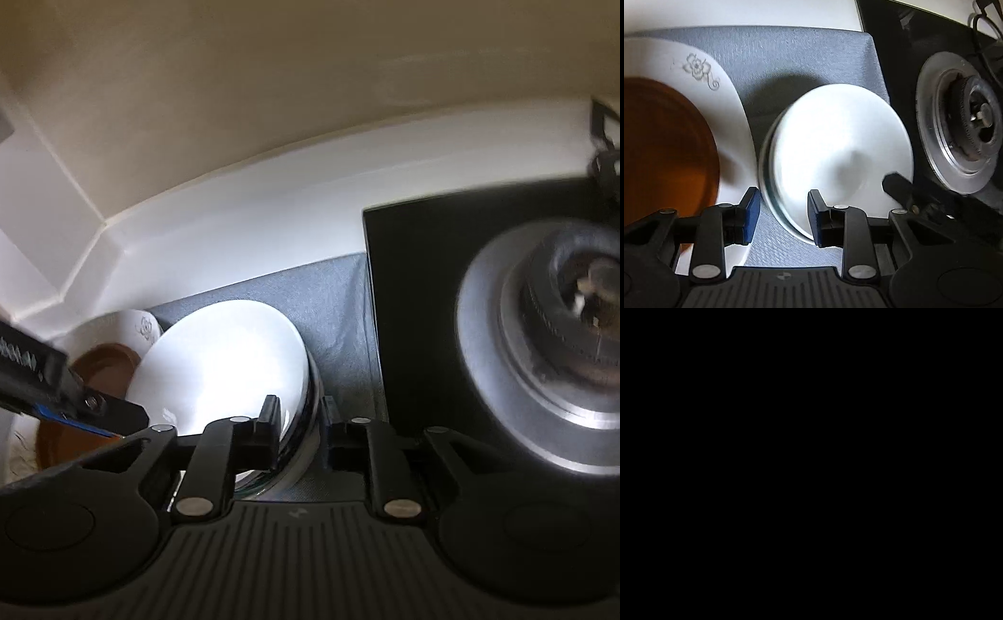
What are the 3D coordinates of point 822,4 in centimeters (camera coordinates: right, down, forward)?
(1.3, -16.7, 26.6)

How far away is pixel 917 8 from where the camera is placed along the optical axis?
0.327 meters

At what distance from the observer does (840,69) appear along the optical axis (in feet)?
0.841

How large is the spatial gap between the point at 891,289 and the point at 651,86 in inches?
7.77

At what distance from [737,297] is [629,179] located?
16.7 cm

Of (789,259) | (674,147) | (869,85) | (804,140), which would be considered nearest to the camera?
(804,140)

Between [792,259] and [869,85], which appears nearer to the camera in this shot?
[792,259]

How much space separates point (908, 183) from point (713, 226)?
0.456 ft

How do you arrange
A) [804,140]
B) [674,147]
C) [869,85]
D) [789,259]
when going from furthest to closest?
[869,85] → [789,259] → [674,147] → [804,140]

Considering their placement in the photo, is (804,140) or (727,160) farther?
(727,160)

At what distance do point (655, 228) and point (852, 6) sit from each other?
12.09 inches

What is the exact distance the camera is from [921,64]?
31.1cm

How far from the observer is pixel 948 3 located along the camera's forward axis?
0.366 meters

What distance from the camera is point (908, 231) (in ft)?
0.274

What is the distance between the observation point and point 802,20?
0.254m

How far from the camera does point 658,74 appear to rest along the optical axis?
0.171 metres

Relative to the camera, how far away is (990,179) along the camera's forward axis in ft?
1.151

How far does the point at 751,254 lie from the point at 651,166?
111 mm

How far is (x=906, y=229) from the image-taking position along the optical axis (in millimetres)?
85

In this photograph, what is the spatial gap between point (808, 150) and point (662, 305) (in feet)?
0.415

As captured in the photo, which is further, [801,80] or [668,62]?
[801,80]

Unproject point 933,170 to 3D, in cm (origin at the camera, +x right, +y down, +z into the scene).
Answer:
(14.5, 2.2, 29.8)

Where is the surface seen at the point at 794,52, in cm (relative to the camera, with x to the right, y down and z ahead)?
(-1.7, -9.6, 23.8)
